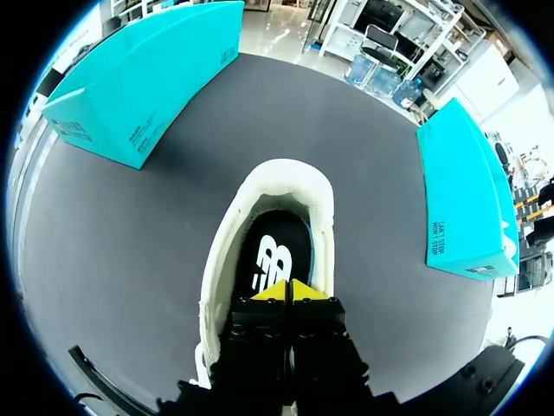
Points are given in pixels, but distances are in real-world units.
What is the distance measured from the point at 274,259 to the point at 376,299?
0.513 feet

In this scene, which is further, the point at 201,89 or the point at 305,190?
the point at 201,89

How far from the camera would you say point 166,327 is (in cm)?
13.1

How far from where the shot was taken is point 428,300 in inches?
8.14

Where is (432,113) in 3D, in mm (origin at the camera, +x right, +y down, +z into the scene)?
(2069, -1464, 1746)

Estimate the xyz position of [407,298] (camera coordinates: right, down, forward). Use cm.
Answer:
(16.6, 12.1, 19.9)

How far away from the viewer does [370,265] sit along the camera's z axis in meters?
0.20

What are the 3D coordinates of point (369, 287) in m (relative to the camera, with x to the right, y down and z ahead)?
(0.094, 0.089, 0.192)

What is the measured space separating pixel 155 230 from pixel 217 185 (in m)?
0.09

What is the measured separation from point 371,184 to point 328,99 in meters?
0.17

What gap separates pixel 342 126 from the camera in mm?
253

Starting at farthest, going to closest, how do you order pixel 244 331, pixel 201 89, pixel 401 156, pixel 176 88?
pixel 401 156
pixel 201 89
pixel 176 88
pixel 244 331

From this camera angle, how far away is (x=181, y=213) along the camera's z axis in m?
0.17

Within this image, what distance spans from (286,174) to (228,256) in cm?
6.0

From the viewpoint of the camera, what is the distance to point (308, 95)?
0.26 metres

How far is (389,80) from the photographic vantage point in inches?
54.73

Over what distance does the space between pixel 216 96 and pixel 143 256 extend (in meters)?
0.24

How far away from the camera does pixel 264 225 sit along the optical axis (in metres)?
0.12

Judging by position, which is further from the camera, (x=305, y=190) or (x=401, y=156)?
(x=401, y=156)

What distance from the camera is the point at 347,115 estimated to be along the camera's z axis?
0.27m

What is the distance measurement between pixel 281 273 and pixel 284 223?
1.36 inches

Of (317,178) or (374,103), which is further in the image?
(374,103)

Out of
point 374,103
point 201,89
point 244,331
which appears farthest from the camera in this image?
point 374,103
